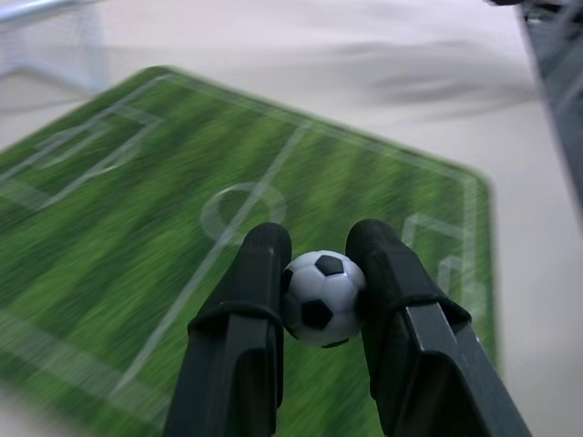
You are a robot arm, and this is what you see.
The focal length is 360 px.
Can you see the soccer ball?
yes
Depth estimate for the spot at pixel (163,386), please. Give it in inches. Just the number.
4.5
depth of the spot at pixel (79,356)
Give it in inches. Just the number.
4.6
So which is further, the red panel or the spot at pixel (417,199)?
no red panel in view
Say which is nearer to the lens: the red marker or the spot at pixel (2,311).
no red marker in view
